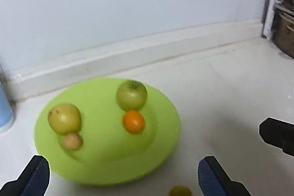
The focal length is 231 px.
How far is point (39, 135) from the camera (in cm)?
32.5
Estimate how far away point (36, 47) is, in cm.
39.4
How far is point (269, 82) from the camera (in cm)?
43.8
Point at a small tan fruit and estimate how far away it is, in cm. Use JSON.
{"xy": [73, 140], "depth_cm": 30.8}
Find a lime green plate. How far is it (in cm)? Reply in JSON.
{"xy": [164, 143], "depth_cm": 31.1}
